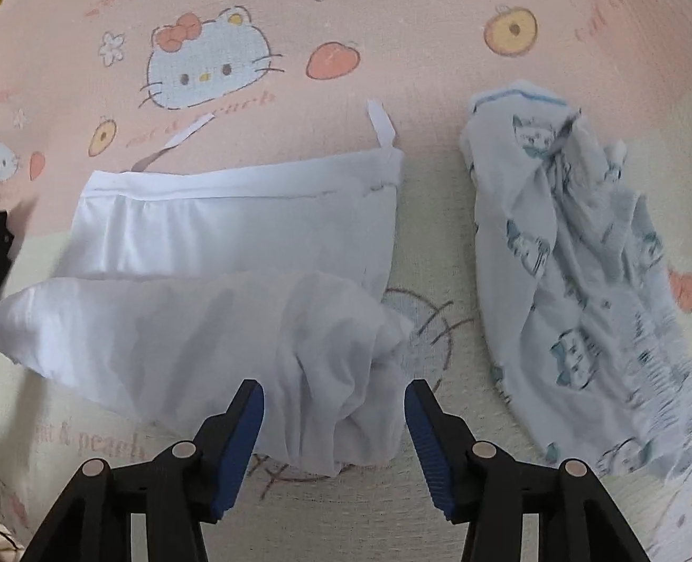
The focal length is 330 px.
Between the spot at 283,172 and the spot at 395,236, the more distant from the lens is the spot at 283,172.
Comparing the spot at 274,475 with the spot at 431,81, the nearer to the camera is the spot at 274,475.
Of the spot at 175,77 and the spot at 559,152, nearest the camera position is the spot at 559,152.
The spot at 220,499 is at a depth of 61 millimetres.
